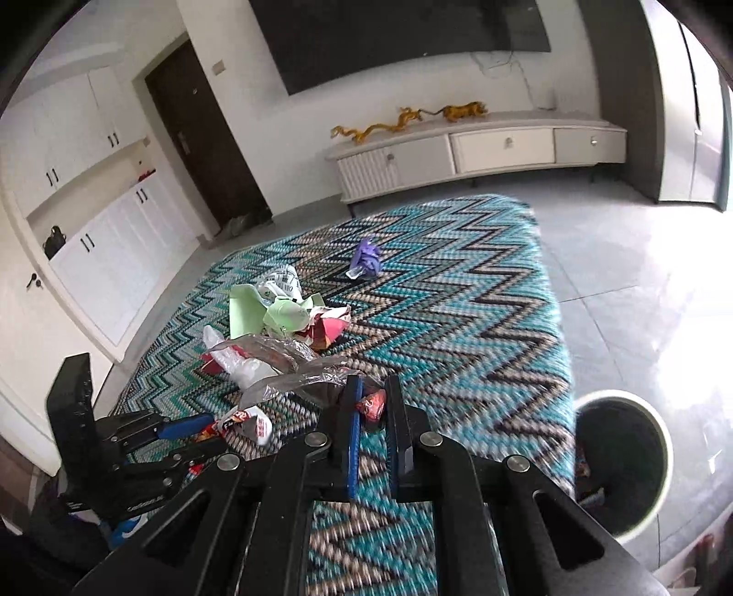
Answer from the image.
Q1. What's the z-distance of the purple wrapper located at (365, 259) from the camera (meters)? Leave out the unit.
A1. 0.294

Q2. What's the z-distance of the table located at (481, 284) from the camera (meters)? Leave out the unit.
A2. 0.260

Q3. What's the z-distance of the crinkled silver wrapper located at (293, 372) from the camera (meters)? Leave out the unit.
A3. 0.167

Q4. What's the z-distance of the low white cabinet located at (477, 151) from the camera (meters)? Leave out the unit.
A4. 1.203

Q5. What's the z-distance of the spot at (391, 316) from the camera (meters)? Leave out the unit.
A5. 0.269

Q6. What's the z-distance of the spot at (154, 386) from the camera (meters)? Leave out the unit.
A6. 0.314

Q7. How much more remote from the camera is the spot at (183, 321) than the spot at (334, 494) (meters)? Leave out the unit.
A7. 0.345

